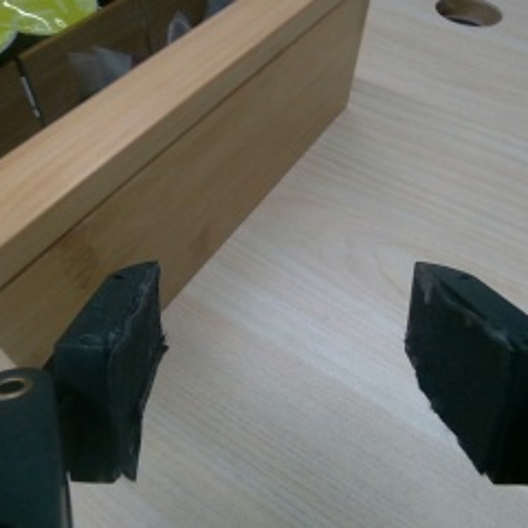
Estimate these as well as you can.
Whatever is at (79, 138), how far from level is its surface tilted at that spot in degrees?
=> 1
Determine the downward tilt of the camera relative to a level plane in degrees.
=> 53
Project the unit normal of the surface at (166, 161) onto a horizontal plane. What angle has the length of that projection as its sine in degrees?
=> 90
